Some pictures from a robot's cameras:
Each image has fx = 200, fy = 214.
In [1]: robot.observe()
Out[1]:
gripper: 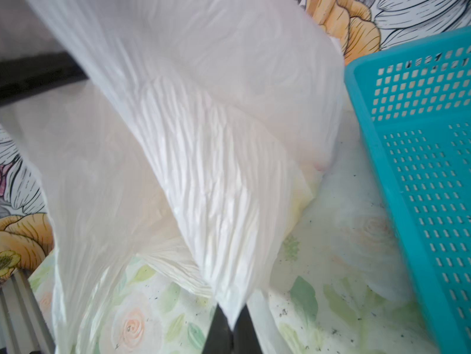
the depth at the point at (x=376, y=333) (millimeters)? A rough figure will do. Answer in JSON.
{"estimate_mm": 206}
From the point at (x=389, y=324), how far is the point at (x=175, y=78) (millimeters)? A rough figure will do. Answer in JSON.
{"estimate_mm": 291}
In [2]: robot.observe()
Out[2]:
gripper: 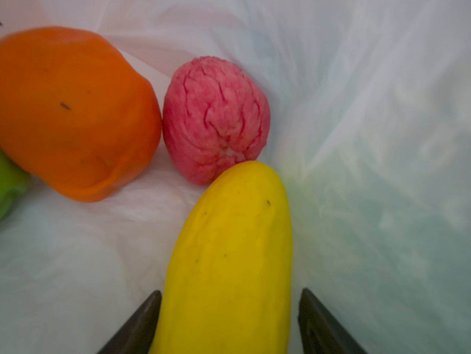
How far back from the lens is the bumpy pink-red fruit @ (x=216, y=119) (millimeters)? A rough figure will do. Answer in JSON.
{"estimate_mm": 98}
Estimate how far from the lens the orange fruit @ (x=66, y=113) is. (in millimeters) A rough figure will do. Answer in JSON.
{"estimate_mm": 75}
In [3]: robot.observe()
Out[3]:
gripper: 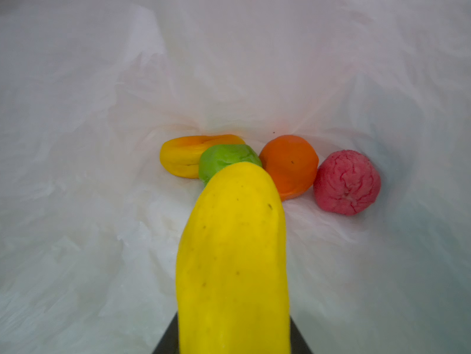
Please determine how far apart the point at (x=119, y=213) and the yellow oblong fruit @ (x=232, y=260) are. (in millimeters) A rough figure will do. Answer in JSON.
{"estimate_mm": 221}
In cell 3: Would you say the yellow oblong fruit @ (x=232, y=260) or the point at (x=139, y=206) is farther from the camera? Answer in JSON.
{"estimate": "point at (x=139, y=206)"}
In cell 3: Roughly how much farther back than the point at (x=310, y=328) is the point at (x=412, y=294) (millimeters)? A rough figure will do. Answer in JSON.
{"estimate_mm": 115}
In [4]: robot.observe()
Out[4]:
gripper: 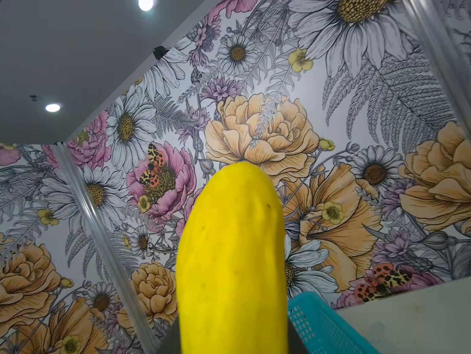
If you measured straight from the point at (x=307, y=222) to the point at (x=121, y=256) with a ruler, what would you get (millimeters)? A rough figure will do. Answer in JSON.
{"estimate_mm": 769}
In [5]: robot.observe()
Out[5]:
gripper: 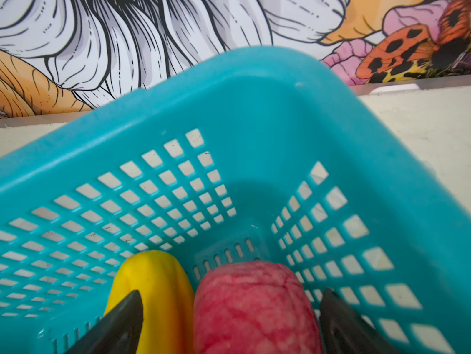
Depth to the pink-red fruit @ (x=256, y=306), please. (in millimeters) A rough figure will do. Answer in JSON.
{"estimate_mm": 83}
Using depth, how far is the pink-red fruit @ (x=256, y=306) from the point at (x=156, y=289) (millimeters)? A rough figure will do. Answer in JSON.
{"estimate_mm": 57}
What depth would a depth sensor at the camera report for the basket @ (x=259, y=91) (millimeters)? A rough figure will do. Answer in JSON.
{"estimate_mm": 79}
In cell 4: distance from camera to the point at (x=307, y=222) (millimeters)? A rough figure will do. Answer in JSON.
{"estimate_mm": 601}
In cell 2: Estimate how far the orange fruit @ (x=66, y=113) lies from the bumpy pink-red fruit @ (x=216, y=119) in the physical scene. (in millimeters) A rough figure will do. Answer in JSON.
{"estimate_mm": 60}
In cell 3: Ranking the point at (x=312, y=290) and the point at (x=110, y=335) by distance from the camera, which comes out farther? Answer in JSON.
{"estimate": "point at (x=312, y=290)"}
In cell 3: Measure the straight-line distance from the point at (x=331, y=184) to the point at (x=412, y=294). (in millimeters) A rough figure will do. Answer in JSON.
{"estimate_mm": 117}
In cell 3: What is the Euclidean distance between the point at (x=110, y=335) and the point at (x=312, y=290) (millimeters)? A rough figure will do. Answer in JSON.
{"estimate_mm": 178}
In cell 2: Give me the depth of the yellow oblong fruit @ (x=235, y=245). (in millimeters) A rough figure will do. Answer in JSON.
{"estimate_mm": 69}
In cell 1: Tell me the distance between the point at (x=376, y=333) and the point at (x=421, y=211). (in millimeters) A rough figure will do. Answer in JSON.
{"estimate_mm": 150}
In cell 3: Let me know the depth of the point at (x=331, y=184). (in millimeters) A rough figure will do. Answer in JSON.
{"estimate_mm": 218}
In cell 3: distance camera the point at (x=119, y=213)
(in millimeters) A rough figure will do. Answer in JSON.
{"estimate_mm": 238}
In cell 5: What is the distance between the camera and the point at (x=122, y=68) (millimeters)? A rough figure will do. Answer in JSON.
{"estimate_mm": 210}
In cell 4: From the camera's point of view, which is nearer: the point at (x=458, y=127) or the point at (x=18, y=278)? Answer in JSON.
{"estimate": "point at (x=458, y=127)"}
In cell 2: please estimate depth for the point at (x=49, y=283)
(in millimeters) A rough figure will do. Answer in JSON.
{"estimate_mm": 90}
